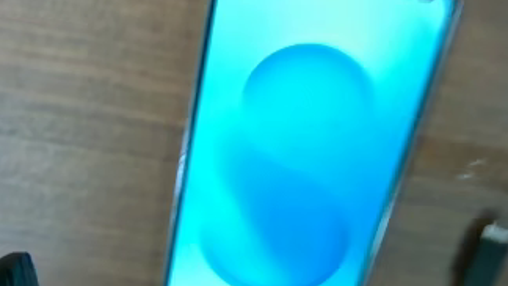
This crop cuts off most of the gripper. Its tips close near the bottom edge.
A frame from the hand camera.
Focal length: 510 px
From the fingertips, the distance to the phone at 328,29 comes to 8.1 centimeters.
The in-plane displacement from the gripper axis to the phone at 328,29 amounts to 1.3 centimeters to the right and 2.4 centimeters up.
